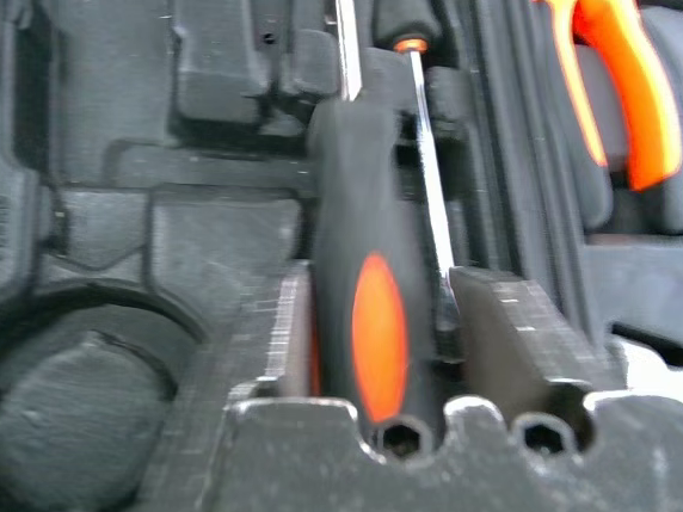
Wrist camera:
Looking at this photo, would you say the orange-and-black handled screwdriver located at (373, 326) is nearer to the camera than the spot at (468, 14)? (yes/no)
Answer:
yes
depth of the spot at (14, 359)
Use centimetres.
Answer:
approximately 9.2 centimetres
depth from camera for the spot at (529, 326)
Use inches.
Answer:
approximately 2.6 inches
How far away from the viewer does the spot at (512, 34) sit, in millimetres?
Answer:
approximately 148 millimetres
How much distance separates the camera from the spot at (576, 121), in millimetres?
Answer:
approximately 147 millimetres
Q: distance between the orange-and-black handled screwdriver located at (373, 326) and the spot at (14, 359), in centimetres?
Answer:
approximately 6.9 centimetres
